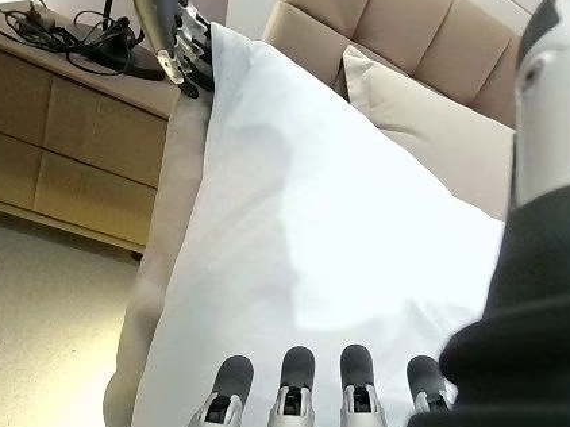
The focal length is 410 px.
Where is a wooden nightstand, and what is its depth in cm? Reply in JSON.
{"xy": [64, 141], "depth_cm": 72.9}
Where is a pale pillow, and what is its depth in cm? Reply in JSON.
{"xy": [466, 147], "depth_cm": 90.5}
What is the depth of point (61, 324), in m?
0.67
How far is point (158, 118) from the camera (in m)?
0.74
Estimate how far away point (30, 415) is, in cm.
55.2
